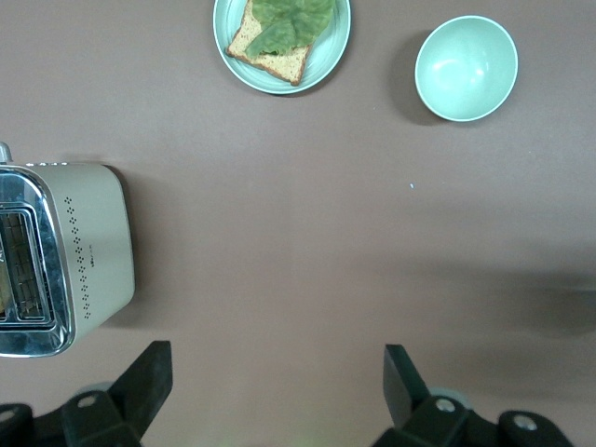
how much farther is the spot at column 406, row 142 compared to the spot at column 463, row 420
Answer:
45.5cm.
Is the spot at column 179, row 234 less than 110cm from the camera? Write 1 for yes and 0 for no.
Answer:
1
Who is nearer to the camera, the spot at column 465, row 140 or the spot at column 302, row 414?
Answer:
The spot at column 465, row 140.
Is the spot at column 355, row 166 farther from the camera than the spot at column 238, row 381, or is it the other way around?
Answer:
The spot at column 238, row 381.
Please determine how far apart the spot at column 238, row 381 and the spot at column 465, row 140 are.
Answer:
56.0cm.
